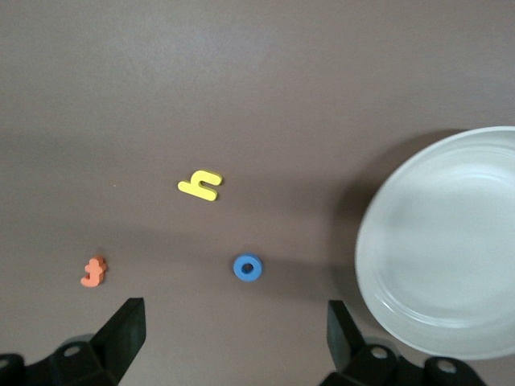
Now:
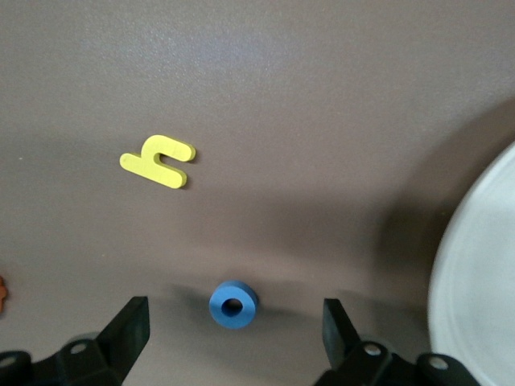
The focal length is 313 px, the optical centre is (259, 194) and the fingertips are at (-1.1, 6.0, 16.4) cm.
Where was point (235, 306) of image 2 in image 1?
[249, 267]
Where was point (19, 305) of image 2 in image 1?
[114, 275]
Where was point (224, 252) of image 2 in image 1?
[241, 235]
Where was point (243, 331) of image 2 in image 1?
[254, 283]
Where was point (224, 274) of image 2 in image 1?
[241, 249]
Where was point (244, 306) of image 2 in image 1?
[254, 267]
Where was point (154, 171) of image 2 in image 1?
[198, 191]
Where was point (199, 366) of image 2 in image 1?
[227, 306]
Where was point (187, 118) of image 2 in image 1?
[216, 159]
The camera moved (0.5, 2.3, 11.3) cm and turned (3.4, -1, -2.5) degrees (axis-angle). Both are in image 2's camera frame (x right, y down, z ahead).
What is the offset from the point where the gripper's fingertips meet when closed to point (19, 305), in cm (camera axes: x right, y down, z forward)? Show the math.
Match in image 1: (114, 275)
Lens distortion: small
With the camera's turn undone = (114, 275) rotated by (-3.4, 1, 2.5) degrees = (114, 288)
Disparity in x = 114 - 19 = 95 px
Pixels from centre = 114 - 259 = -145 px
Depth = (focal length * move right - pixels from centre * move ahead) / disparity = (313 * 0.5 - (-145) * 11.3) / 95 = (156.5 - (-1638.5)) / 95 = 1795 / 95 = 18.9 cm
Right of the camera: about -14.7 cm
Down from the camera: about 6.9 cm
From the fingertips = (right, down, depth) - fingertips = (-14.7, 6.9, 18.9) - (-1.1, 6.0, 16.4) = (-13.6, 0.9, 2.5) cm
Is that point where the fingertips would close? no
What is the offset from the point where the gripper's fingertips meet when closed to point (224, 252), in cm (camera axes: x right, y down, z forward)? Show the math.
Match in image 1: (241, 235)
Lens distortion: small
With the camera's turn undone = (241, 235) rotated by (-3.4, 1, 2.5) degrees = (244, 253)
Disparity in x = 244 - 224 = 20 px
Pixels from centre = 244 - 259 = -15 px
Depth = (focal length * move right - pixels from centre * move ahead) / disparity = (313 * 0.5 - (-15) * 11.3) / 20 = (156.5 - (-169.5)) / 20 = 326 / 20 = 16.3 cm
Right of the camera = (x - centre x) * depth / focal length = (224 - 259) * 16.3 / 313 = -1.8 cm
Down from the camera = (y - centre y) * depth / focal length = (252 - 194) * 16.3 / 313 = 3.0 cm
From the fingertips = (right, down, depth) - fingertips = (-1.8, 3.0, 16.3) - (-1.1, 6.0, 16.4) = (-0.7, -3.0, -0.1) cm
Is that point where the fingertips would close? no
